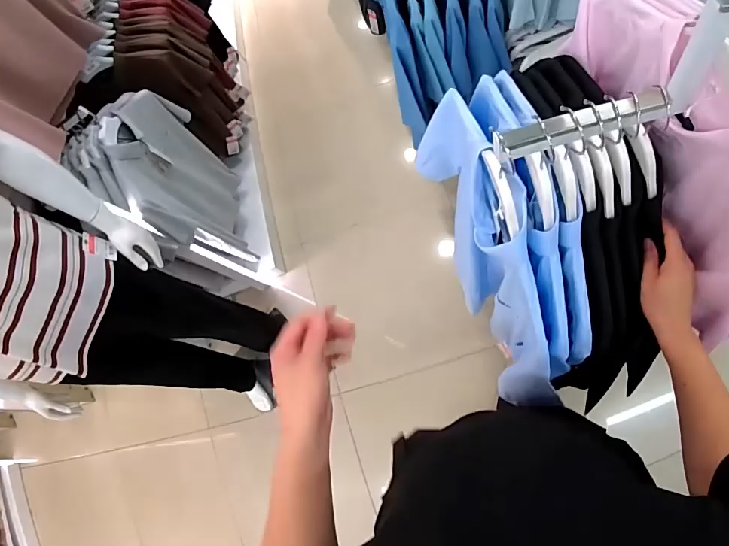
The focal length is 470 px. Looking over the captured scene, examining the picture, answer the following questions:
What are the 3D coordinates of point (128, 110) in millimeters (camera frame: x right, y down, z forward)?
(-678, -466, 1141)

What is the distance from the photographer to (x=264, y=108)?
2.098 metres

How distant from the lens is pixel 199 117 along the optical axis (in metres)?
1.461

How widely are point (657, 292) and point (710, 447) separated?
0.202 m

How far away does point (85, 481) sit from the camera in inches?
76.70

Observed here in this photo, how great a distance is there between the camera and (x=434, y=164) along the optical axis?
0.873 meters

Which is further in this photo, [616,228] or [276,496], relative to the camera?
[616,228]

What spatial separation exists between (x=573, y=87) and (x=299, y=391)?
0.532 m

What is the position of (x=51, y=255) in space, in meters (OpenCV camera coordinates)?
(-0.589, -0.039, 0.724)

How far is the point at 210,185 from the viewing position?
1525mm

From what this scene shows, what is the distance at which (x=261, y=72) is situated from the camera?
2.164 metres

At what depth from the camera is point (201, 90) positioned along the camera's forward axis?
4.645ft

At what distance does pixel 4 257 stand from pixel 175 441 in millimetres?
1410

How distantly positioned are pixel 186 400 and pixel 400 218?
117.5 centimetres

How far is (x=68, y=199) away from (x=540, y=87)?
848 mm

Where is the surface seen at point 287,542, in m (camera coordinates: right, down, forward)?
(-0.086, 0.282, 0.425)

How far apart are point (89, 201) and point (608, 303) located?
910 millimetres

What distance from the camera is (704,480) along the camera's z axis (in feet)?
1.192

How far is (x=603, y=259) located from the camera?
20.09 inches
